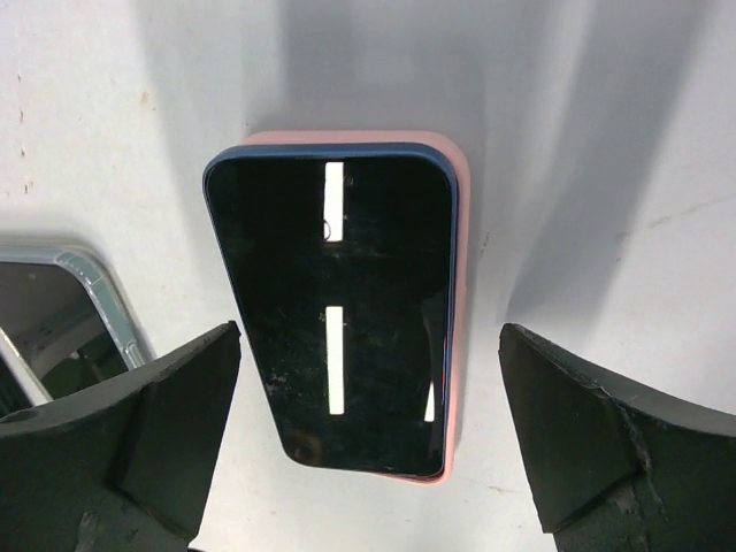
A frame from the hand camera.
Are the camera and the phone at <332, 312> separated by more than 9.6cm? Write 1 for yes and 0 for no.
1
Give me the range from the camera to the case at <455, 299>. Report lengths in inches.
5.8in
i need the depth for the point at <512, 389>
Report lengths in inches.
5.3in
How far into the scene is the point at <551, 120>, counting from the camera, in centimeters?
12.0cm
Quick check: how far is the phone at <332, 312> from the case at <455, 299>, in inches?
1.6in
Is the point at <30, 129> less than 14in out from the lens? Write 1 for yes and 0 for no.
1
